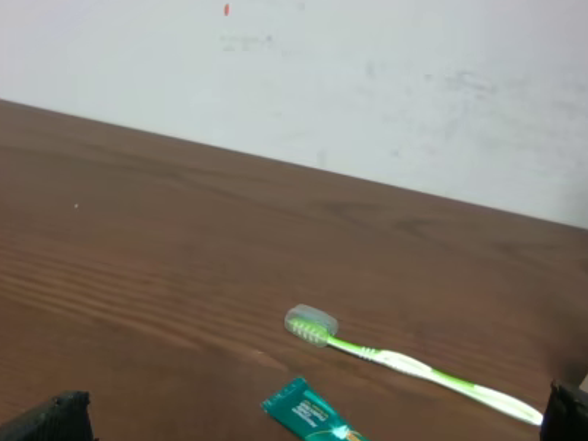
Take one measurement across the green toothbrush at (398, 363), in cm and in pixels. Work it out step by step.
Real size ≈ 18.7 cm
Edge pixels: (287, 313), (533, 424)
Apparent size = √((533 − 287)² + (424 − 313)²) = 270 px
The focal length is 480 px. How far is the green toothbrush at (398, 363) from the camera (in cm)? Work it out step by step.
Distance = focal length × real size / apparent size = 480 × 18.7 / 270 = 33.2 cm
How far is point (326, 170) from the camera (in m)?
0.627
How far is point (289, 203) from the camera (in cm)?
53.4
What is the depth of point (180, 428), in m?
0.273
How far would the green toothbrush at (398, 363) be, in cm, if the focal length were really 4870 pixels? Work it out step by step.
Distance = focal length × real size / apparent size = 4870 × 18.7 / 270 = 337.3 cm
